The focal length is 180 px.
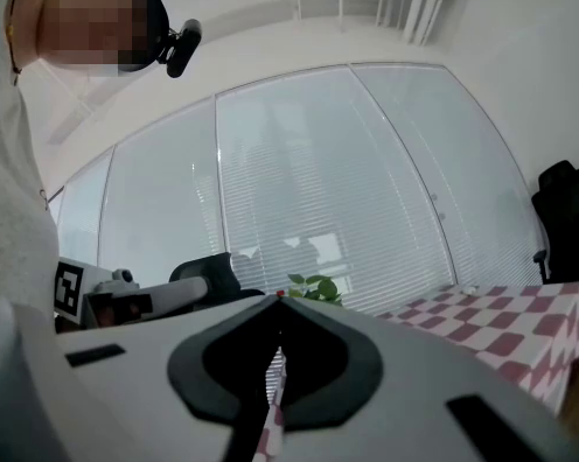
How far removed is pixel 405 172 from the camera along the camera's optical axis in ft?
2.696

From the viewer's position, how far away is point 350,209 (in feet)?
2.729

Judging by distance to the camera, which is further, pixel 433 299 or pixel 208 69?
pixel 208 69

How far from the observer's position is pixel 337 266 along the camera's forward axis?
797 millimetres

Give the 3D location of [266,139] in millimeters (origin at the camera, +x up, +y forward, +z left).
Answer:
(538, 946, 134)

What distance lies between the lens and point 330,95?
95.6 centimetres

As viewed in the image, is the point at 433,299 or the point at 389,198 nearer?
the point at 433,299

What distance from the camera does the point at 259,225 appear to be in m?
0.866

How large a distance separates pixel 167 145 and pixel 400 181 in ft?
4.988

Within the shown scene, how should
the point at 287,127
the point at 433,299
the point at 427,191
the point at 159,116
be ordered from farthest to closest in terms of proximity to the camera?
the point at 159,116 → the point at 287,127 → the point at 427,191 → the point at 433,299

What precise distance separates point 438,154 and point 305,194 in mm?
847

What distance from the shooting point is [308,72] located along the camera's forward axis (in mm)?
1011

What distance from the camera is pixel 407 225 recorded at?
2.567ft

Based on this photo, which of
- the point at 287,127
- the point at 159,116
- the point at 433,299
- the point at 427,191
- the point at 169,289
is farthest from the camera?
the point at 159,116

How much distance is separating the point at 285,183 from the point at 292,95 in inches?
26.76

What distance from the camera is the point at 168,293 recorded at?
0.152m

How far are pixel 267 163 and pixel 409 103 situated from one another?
1.058 m

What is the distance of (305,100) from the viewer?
38.16 inches

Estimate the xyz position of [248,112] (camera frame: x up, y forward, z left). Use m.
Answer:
(0.783, 0.997, 0.275)

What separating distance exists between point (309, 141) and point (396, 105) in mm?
670

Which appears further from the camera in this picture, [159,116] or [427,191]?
[159,116]

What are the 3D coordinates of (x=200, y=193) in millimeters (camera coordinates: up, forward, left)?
(210, 921, 510)

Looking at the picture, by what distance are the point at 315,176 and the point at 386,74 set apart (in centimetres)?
109.8
